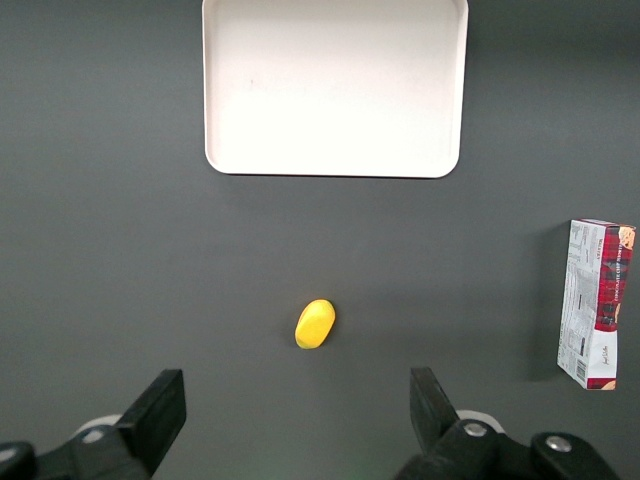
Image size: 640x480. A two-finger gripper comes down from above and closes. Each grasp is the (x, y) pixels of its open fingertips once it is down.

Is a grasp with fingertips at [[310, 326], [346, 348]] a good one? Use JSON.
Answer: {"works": false, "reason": "finger_hits_object"}

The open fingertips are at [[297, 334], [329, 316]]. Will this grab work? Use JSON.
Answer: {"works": false, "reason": "finger_hits_object"}

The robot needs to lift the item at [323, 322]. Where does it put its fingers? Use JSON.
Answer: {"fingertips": [[296, 311], [333, 331]]}

